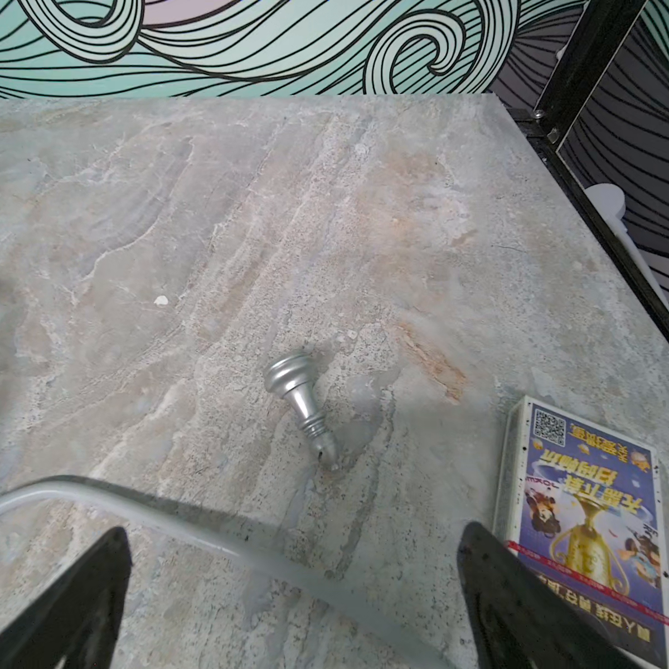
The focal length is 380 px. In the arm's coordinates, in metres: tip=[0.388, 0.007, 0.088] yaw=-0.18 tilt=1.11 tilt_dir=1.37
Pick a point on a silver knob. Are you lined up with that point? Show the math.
Silver knob: at (299, 399)
Going straight down, the gripper lands at: (278, 581)
Error right in the image ≈ 0.009 m
Error up in the image ≈ 0.074 m
Image right, in the arm's axes = (cos(yaw), sin(yaw)) = (cos(-0.18), sin(-0.18)) = (0.984, -0.179)
Image up, in the arm's axes = (-sin(yaw), cos(yaw)) = (0.179, 0.984)
Move = error right · image right + error up · image up = 0.009 · (0.984, -0.179) + 0.074 · (0.179, 0.984) = (0.022, 0.071) m
Target = tip + move = (0.388, 0.007) + (0.022, 0.071) = (0.410, 0.078) m
Length of the move = √(0.022² + 0.071²) = 0.074 m
Lined up (within 0.02 m)? 0.074 ≥ 0.02, so no
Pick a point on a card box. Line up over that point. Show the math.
Card box: at (587, 522)
Going straight down, the gripper lands at: (278, 581)
Error right in the image ≈ 0.133 m
Error up in the image ≈ 0.020 m
Image right, in the arm's axes = (cos(yaw), sin(yaw)) = (cos(-0.18), sin(-0.18)) = (0.984, -0.179)
Image up, in the arm's axes = (-sin(yaw), cos(yaw)) = (0.179, 0.984)
Move = error right · image right + error up · image up = 0.133 · (0.984, -0.179) + 0.020 · (0.179, 0.984) = (0.134, -0.004) m
Target = tip + move = (0.388, 0.007) + (0.134, -0.004) = (0.522, 0.003) m
Length of the move = √(0.134² + (-0.004)²) = 0.134 m
Lined up already (within 0.02 m)? 0.134 ≥ 0.02, so no
